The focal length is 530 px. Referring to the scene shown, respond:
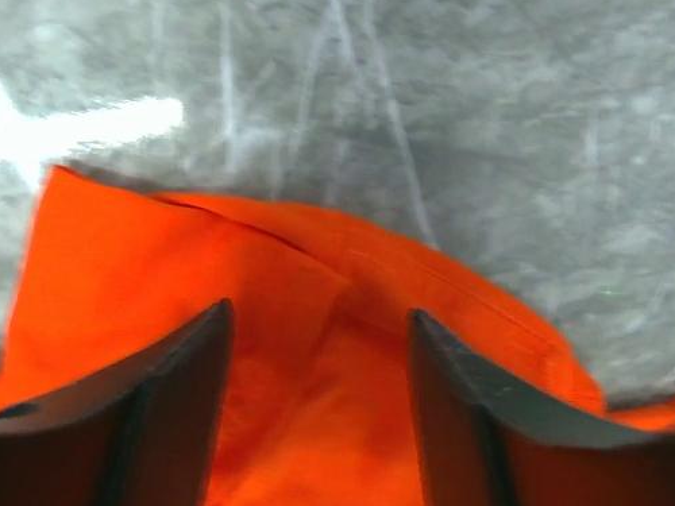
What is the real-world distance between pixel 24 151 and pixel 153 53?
1.82 inches

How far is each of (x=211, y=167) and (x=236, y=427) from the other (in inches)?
3.12

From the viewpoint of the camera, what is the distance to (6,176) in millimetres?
151

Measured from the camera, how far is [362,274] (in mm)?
160

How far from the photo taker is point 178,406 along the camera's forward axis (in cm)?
10.3

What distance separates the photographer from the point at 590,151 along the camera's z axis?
180mm

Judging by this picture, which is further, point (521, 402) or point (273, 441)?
point (273, 441)

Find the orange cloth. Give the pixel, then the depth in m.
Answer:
(180, 251), 0.151 m

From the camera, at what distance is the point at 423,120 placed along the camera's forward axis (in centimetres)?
16.7

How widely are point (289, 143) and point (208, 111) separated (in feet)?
0.084

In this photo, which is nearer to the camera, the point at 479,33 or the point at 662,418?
the point at 479,33

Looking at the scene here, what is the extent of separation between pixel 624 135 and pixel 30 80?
188mm

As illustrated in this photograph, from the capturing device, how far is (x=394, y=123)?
0.166m

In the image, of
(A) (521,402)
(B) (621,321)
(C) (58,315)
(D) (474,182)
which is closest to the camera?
(A) (521,402)

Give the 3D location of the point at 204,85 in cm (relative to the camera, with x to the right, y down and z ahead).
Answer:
(-3.9, -4.9, 15.3)

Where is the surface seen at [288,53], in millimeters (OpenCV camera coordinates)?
(-14, -59, 155)

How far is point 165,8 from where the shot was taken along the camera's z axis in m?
0.146

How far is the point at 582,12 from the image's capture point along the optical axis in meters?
0.167
